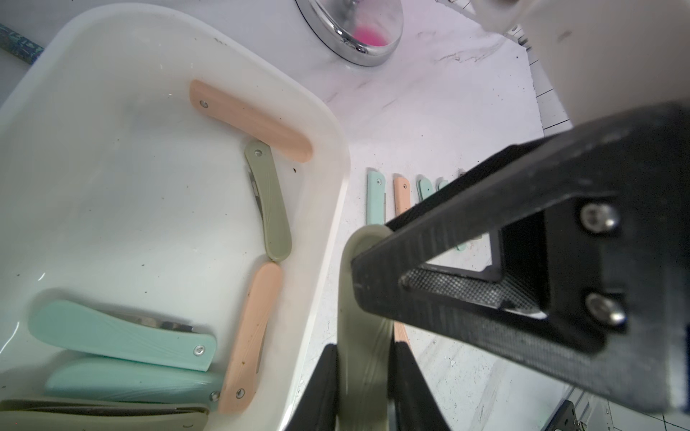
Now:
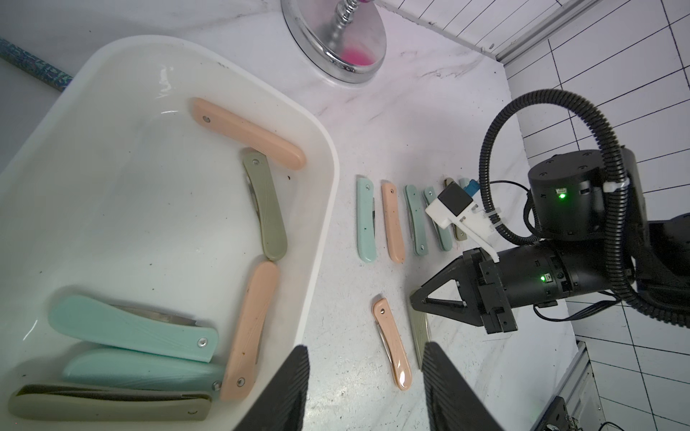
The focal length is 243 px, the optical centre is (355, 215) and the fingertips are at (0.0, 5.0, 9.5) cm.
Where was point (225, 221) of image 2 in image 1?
[225, 218]
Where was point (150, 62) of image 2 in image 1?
[136, 36]
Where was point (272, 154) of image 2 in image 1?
[276, 144]
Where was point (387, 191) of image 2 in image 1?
[399, 186]
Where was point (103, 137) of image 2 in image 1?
[86, 121]
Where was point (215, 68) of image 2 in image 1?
[212, 45]
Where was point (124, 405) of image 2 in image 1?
[113, 421]
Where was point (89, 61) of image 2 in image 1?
[62, 30]
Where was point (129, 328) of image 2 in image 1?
[118, 335]
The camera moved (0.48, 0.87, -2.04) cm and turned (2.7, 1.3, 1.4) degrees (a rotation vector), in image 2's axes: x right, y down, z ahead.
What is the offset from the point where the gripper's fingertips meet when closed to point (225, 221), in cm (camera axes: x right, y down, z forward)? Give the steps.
Same point in image 1: (225, 218)
Lens distortion: small
Without the rotation = (225, 218) rotated by (-2.7, -1.3, -1.4) degrees = (218, 233)
Parallax in y = 233 - 221 = 12 px
Pixels from centre = 233 - 215 = 18 px
Depth = (focal length × move down - pixels from centre × move ahead) / parallax = (243 × 0.87 - 18 × (-2.04)) / 12 = (211.41 - (-36.72)) / 12 = 248.13 / 12 = 20.7 cm
Right of the camera = (x - centre x) × depth / focal length = (225 - 355) × 20.7 / 243 = -11.1 cm
Down from the camera = (y - centre y) × depth / focal length = (221 - 215) × 20.7 / 243 = 0.5 cm
From the fingertips = (right, down, depth) - fingertips = (-11.1, 0.5, 20.7) - (0.0, 5.0, 9.5) = (-11.1, -4.5, 11.2) cm
Between the fingers? no
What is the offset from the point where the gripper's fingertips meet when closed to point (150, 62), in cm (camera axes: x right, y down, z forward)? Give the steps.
Same point in image 1: (136, 36)
Lens distortion: small
Without the rotation = (136, 36) rotated by (-2.7, -1.3, -1.4) degrees = (129, 55)
Parallax in x = 129 - 150 = -21 px
Pixels from centre = 129 - 355 = -226 px
Depth = (focal length × move right - pixels from centre × move ahead) / parallax = (243 × 0.48 - (-226) × (-2.04)) / (-21) = (116.64 - 461.04) / (-21) = -344.4 / (-21) = 16.4 cm
Right of the camera ≈ -13.9 cm
Down from the camera ≈ -9.7 cm
From the fingertips = (right, down, depth) - fingertips = (-13.9, -9.7, 16.4) - (0.0, 5.0, 9.5) = (-13.9, -14.7, 6.9) cm
Between the fingers? no
